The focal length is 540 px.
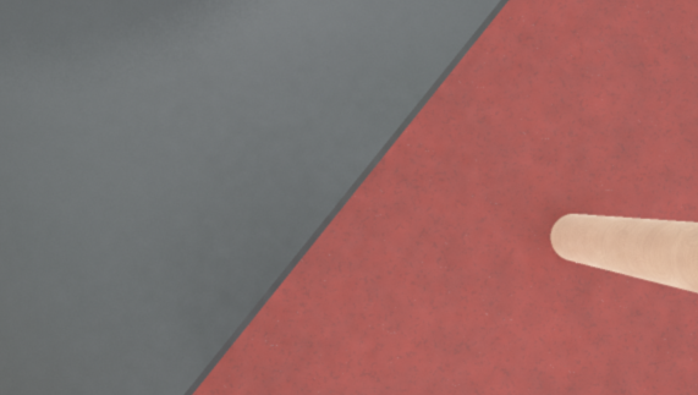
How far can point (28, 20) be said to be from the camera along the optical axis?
147 millimetres

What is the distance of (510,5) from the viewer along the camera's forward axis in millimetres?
1059

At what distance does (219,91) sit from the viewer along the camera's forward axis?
0.150m

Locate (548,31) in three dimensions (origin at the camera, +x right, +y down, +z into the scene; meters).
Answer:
(0.386, -0.325, 1.064)

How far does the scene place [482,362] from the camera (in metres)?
1.057

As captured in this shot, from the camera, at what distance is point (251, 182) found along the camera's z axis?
0.494ft

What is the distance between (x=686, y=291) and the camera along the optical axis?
108.2cm

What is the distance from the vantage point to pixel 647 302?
1077 millimetres

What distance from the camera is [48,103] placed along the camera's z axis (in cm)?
14.7

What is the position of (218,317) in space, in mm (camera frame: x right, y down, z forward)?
(-37, 33, 150)

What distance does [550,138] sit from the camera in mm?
1065
